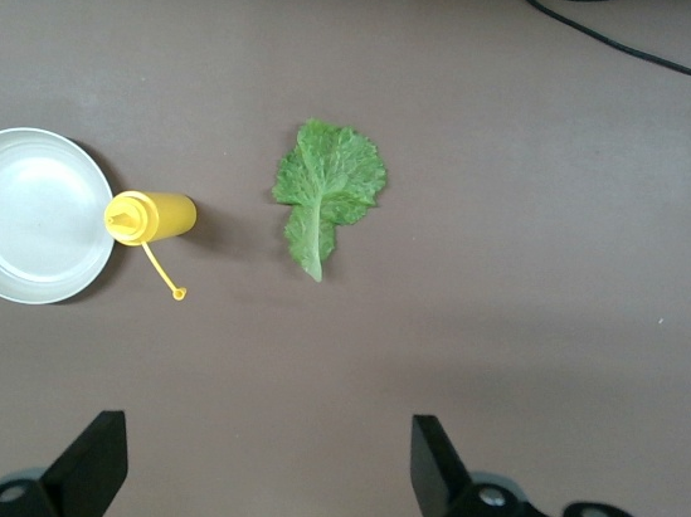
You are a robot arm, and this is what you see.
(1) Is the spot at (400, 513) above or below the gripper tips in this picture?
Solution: below
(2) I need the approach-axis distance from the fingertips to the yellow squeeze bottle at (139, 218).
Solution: approx. 10.2 in
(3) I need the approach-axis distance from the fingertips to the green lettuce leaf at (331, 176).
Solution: approx. 15.1 in
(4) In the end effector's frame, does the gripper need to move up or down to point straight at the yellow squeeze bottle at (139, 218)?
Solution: up
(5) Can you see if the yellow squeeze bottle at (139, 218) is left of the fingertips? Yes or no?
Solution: yes
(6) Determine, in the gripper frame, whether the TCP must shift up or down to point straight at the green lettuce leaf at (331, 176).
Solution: up
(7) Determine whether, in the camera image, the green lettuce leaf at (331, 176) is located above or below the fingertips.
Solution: above
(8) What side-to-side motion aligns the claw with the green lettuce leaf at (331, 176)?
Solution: right by 1.7 in
